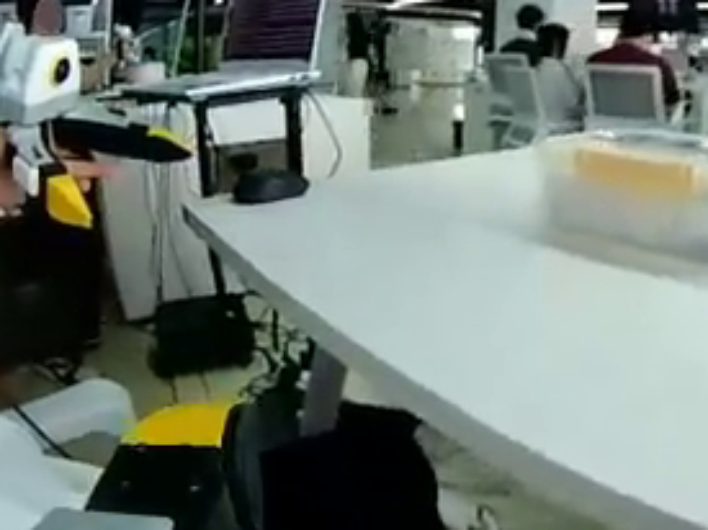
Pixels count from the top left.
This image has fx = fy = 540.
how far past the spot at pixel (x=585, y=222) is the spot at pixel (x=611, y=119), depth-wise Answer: 79.5 in
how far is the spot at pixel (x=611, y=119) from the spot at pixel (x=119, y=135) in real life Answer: 103.6 in
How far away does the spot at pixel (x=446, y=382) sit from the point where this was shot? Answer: 11.3 in
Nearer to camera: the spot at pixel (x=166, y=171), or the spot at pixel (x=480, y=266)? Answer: the spot at pixel (x=480, y=266)
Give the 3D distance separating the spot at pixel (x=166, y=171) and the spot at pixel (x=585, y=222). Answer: 70.1 in
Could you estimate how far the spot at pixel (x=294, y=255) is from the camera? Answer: 19.1 in
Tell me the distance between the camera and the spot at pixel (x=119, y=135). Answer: 18.2 in
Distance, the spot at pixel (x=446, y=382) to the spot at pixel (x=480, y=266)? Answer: 6.9 in
